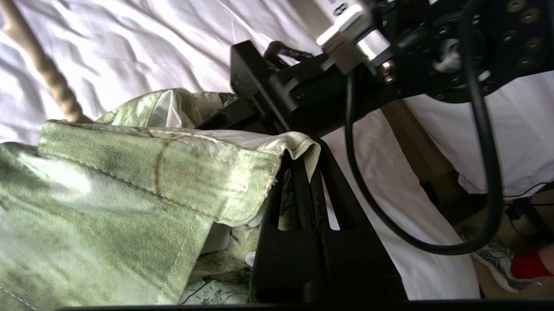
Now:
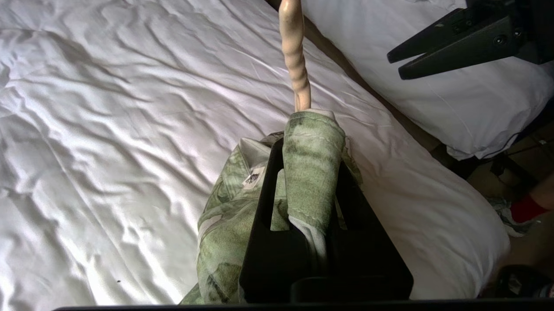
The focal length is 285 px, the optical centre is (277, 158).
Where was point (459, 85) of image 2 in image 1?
[493, 110]
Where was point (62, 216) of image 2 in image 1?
out of view
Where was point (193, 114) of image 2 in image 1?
[132, 65]
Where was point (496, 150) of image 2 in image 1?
[515, 194]
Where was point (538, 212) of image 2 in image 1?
[541, 274]
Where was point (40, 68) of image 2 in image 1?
out of view
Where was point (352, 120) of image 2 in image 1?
hidden
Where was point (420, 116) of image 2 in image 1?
[439, 133]
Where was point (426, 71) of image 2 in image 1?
moved
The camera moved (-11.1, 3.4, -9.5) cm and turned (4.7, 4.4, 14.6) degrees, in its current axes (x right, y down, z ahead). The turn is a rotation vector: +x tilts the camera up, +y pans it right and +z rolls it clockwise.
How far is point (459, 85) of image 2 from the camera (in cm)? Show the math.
Same point in image 1: (493, 110)
Lens distortion: small
Without the rotation = (493, 110) rotated by (-4.7, -4.4, -14.6) degrees = (443, 89)
Disparity in x = 443 - 459 = -16 px
Pixels from centre = 443 - 277 = 166 px
Depth = (focal length * move right - pixels from centre * move ahead) / disparity = (285 * (-11.1) - 166 * (-9.5)) / (-16) = (-3163.5 - (-1577)) / (-16) = -1586.5 / (-16) = 99.2 cm
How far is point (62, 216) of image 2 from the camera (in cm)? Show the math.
Same point in image 1: out of view, so can't triangulate
Depth ~ 35.3 cm
